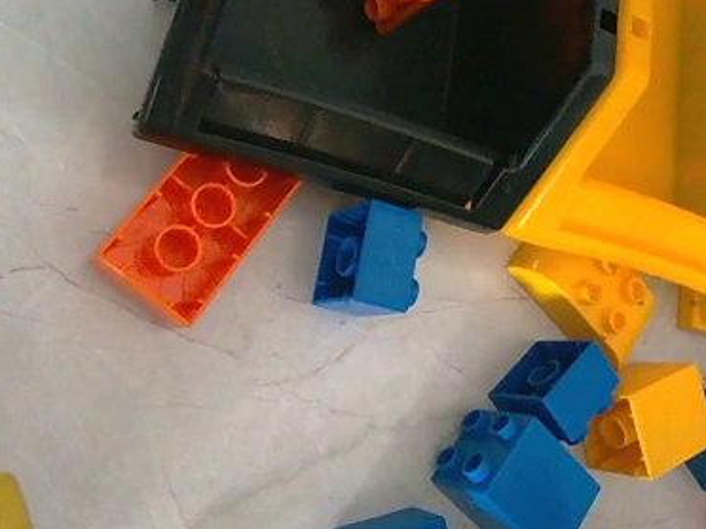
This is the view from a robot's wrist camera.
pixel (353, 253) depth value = 0.230 meters.
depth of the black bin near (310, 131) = 0.210 meters.
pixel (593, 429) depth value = 0.286 meters.
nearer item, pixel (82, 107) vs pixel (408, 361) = Pixel (82, 107).
